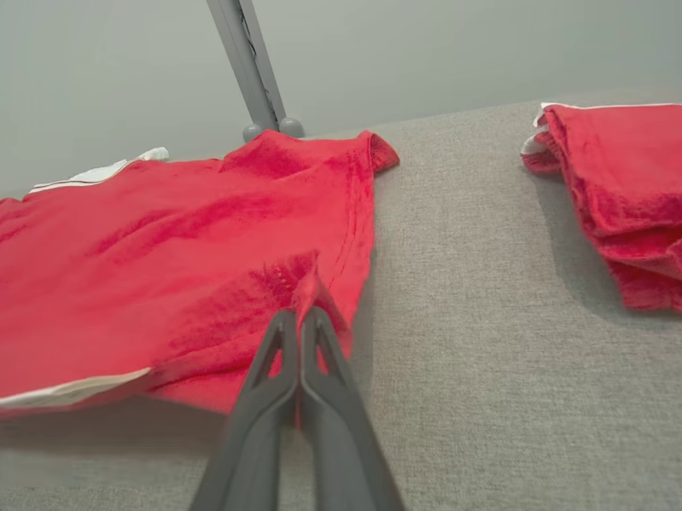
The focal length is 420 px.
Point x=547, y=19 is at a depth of 59.3 centimetres.
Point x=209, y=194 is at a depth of 31.8 centimetres.
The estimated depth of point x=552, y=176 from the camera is 28.0 centimetres.
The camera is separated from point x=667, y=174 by 19.2 centimetres.
